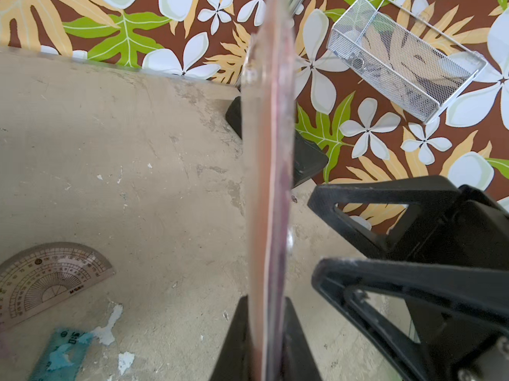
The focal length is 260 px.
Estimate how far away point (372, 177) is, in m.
0.676
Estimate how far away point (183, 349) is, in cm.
26.0
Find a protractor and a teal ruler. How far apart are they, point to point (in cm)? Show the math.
Protractor: at (44, 279), depth ≈ 23.0 cm
Teal ruler: at (58, 363), depth ≈ 20.3 cm
Difference across the image ≈ 6.2 cm
Depth difference = 23.0 - 20.3 = 2.7 cm
Total distance = sqrt(difference across the image^2 + depth difference^2) = sqrt(6.2^2 + 2.7^2) = 6.8 cm
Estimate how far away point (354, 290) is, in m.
0.100
